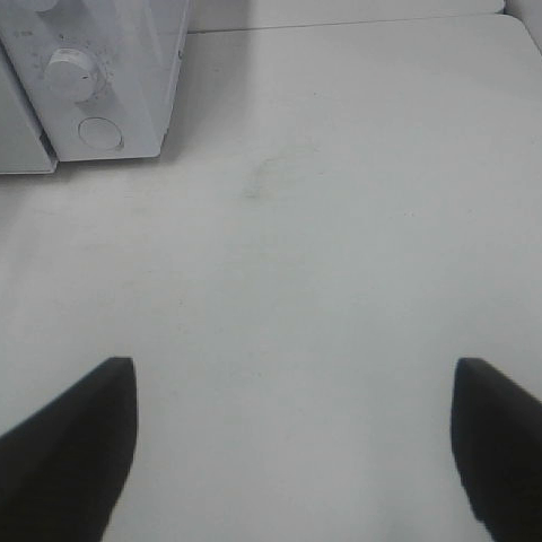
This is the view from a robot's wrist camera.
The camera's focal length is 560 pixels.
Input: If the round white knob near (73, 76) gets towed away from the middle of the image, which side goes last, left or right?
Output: right
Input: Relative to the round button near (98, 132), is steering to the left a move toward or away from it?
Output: toward
